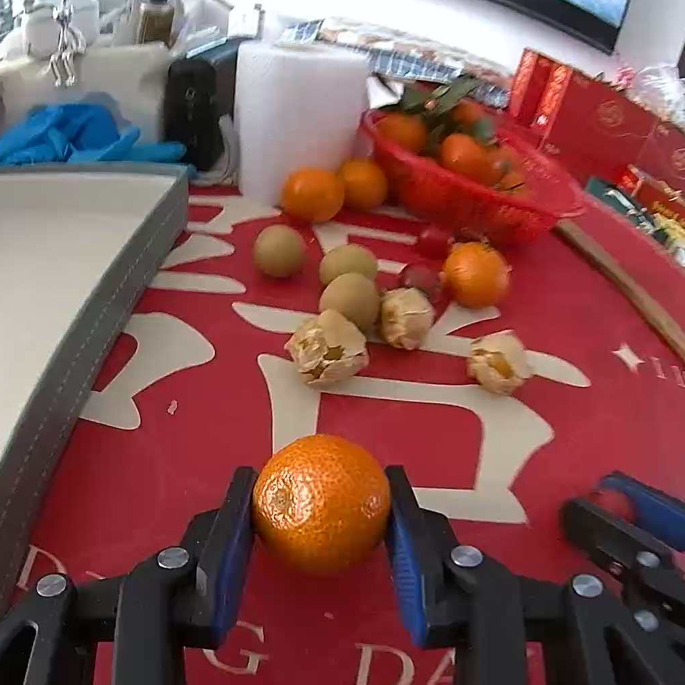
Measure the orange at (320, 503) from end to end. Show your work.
True size ≈ 3.5 cm
Opposite edges: (259, 476), (383, 531)
Size in pixels = √((383 - 259)² + (531 - 476)²) = 136 px
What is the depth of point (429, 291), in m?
0.188
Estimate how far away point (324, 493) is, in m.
0.096
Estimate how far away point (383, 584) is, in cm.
12.2
